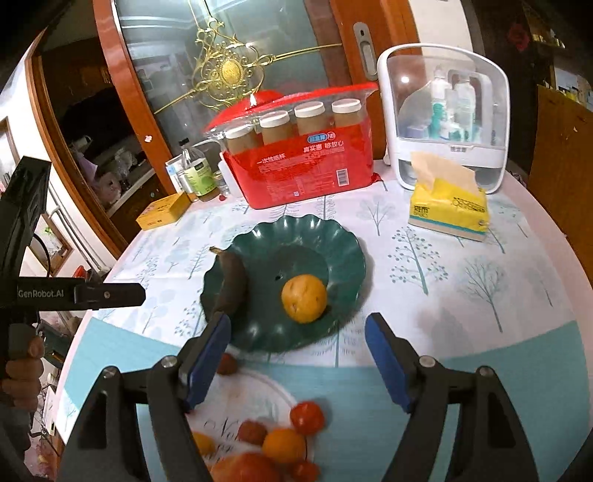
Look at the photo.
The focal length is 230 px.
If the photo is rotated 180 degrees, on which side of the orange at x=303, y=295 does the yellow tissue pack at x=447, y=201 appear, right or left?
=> Left
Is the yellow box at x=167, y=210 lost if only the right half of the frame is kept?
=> Yes
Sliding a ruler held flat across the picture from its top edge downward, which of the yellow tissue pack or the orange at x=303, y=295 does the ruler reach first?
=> The yellow tissue pack
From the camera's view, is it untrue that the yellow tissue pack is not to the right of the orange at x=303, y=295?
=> Yes
